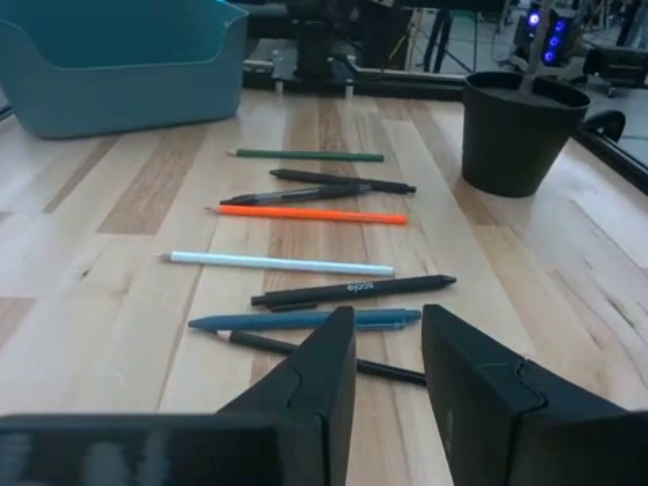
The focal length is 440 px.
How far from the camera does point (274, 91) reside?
678 mm

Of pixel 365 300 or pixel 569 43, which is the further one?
pixel 569 43

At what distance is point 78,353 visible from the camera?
0.830 feet

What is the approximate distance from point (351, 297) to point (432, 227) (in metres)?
0.125

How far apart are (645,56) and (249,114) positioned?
15.400 ft

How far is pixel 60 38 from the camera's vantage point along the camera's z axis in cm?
55.7

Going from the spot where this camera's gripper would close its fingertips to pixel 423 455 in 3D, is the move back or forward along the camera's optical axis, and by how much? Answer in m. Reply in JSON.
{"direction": "forward", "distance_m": 0.103}

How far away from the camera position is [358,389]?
0.241m

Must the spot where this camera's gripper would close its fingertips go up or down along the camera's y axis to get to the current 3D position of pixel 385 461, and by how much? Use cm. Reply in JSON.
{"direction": "down", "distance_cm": 8.6}

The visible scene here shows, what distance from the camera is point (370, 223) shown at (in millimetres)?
384

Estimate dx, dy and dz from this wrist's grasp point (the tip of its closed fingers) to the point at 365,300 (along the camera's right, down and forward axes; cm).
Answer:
(1.2, 2.0, 19.3)

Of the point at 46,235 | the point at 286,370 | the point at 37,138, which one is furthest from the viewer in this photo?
the point at 37,138

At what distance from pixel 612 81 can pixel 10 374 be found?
4.962 meters

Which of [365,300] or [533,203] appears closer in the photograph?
[365,300]

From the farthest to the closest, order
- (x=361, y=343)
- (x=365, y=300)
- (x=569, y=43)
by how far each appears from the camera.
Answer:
(x=569, y=43) > (x=365, y=300) > (x=361, y=343)

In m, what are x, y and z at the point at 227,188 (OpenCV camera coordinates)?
(-0.090, -0.052, 0.419)

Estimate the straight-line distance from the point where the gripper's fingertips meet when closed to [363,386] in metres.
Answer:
0.148

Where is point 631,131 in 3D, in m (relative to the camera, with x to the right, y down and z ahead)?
(2.482, -0.901, 3.383)

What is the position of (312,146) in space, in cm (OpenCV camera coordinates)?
(-1.3, -11.3, 51.4)

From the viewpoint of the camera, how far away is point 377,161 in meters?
0.490

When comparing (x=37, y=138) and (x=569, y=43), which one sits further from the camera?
(x=569, y=43)

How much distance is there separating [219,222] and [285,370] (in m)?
0.315

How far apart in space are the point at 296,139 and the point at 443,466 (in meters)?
0.404

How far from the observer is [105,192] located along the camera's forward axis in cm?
40.1

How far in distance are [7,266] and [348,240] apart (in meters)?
0.244

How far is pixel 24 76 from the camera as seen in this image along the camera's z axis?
433 millimetres

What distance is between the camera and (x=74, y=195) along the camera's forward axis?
1.289 feet
